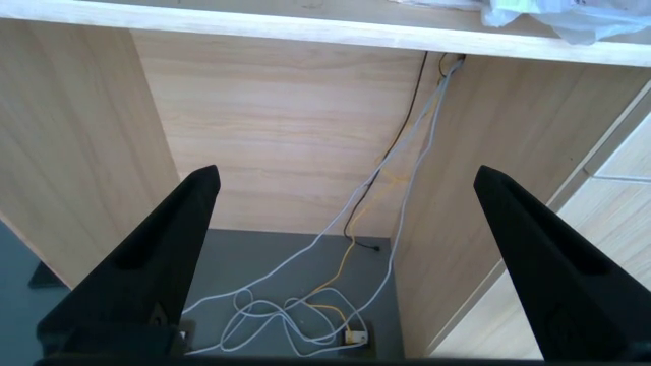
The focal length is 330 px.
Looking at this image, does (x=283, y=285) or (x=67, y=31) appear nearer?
(x=67, y=31)

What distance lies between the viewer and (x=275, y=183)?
109.4 centimetres

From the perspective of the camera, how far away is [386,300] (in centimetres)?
113.3

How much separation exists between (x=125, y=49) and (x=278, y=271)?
79.0 centimetres

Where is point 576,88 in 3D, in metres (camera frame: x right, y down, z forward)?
(0.315, -0.131, 0.431)

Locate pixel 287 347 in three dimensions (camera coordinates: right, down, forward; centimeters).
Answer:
(-12.6, 47.8, 103.4)

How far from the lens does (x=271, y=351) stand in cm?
105.1

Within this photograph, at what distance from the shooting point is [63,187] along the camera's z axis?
594 mm

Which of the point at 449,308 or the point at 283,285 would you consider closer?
the point at 449,308

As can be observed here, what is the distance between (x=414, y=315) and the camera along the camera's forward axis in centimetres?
96.9

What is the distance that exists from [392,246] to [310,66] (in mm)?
724

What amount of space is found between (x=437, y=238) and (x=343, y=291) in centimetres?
43.7

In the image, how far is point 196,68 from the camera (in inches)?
32.06

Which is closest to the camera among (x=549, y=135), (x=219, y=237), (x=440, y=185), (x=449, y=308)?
(x=549, y=135)

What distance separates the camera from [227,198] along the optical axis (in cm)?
114.9

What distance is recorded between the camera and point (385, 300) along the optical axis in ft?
3.72

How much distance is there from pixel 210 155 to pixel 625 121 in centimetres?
93.1

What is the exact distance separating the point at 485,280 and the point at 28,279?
1392 millimetres

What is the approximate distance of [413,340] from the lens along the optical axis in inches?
38.12

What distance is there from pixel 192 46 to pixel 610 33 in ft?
2.54

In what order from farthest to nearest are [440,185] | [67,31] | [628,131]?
[440,185], [67,31], [628,131]

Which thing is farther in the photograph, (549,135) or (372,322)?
(372,322)

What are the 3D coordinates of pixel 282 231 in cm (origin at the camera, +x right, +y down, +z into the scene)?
(-17.4, 15.3, 127.4)
